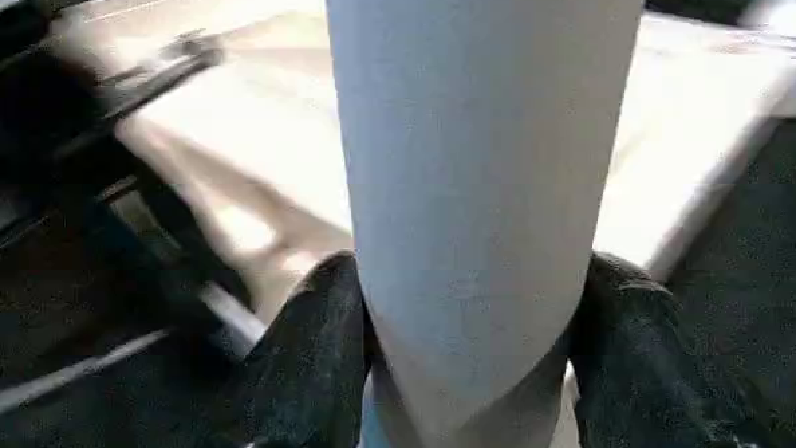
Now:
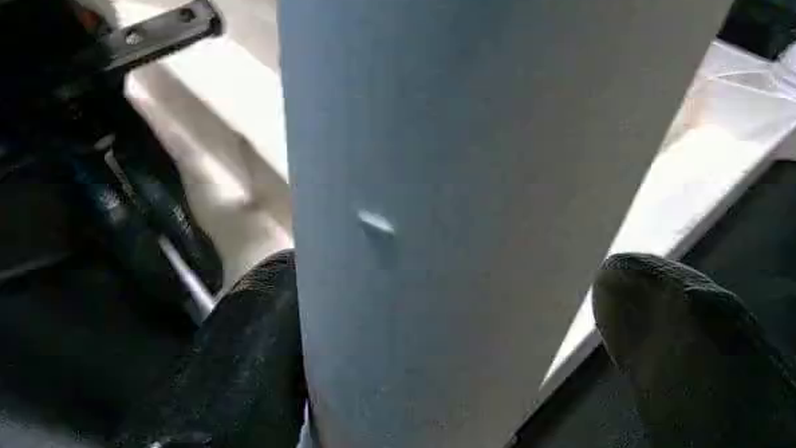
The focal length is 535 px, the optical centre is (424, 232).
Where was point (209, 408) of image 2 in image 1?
on the gripper
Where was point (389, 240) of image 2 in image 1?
moved
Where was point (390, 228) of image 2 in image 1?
moved
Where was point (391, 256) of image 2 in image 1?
moved
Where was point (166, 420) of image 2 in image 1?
on the gripper
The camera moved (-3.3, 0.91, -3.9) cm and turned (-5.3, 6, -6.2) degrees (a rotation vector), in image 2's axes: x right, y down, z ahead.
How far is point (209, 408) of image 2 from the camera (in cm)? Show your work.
Match in image 1: it moves with the camera, so can't triangulate
Estimated depth ≈ 5.7 cm
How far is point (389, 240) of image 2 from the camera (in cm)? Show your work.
Match in image 1: it moved, so can't triangulate
Estimated depth ≈ 5.5 cm
